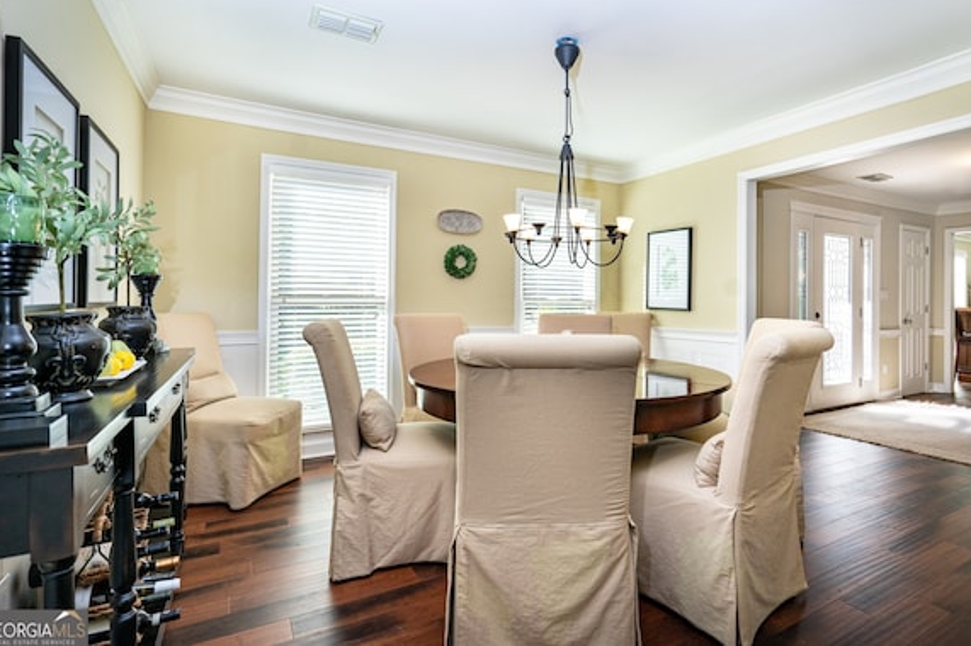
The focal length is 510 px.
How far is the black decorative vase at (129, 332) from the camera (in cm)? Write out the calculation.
Opposite edges: (98, 327), (156, 327)
Real size ≈ 23.1 cm
Size in pixels = 156 - 98 = 58 px
Distance = focal length · real size / size in pixels = 510 · 23.1 / 58 = 203.1 cm
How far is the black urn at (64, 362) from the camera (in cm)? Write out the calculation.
Opposite edges: (69, 309), (69, 403)
Real size ≈ 22.4 cm
Size in pixels = 403 - 309 = 94 px
Distance = focal length · real size / size in pixels = 510 · 22.4 / 94 = 121.5 cm
